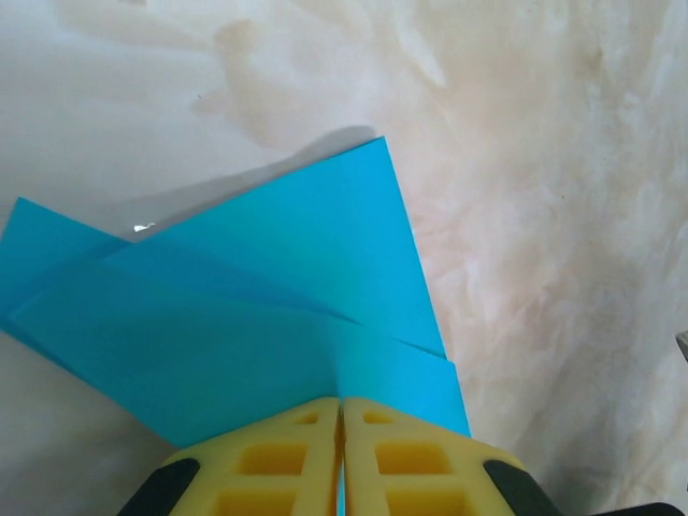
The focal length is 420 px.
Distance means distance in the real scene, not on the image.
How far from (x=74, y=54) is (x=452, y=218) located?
0.286 feet

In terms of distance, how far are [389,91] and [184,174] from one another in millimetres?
51

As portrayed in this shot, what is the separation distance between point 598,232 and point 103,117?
0.540 ft

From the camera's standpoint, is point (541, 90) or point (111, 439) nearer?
point (111, 439)

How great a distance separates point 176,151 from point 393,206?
0.049m

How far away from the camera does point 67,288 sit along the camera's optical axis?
0.063m

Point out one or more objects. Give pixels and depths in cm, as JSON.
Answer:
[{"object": "folded paper", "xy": [269, 301], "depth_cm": 8.3}]

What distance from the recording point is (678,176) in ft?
0.656

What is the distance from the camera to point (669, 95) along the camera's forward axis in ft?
0.611

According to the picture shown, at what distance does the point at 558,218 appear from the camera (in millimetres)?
142

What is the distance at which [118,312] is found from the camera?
68 mm

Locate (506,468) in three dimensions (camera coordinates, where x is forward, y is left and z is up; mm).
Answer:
(62, -25, -31)

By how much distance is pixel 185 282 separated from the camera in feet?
0.240

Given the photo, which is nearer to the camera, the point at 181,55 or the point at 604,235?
the point at 181,55

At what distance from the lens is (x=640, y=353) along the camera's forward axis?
0.630 ft

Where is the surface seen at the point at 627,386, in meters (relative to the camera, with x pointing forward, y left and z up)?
(0.186, -0.129, -0.056)

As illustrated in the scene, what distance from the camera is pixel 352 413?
8.1 cm

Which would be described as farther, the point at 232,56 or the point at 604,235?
the point at 604,235
